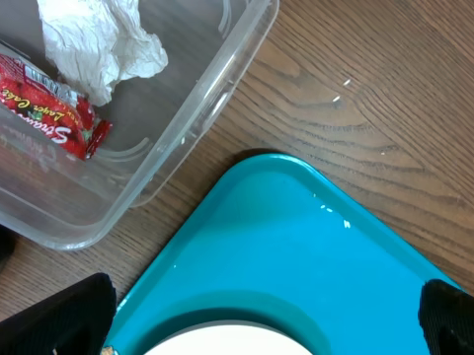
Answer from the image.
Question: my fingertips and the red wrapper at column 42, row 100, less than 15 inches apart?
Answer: Yes.

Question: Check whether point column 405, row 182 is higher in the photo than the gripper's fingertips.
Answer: Yes.

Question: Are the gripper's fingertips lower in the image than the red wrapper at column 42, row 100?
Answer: Yes.

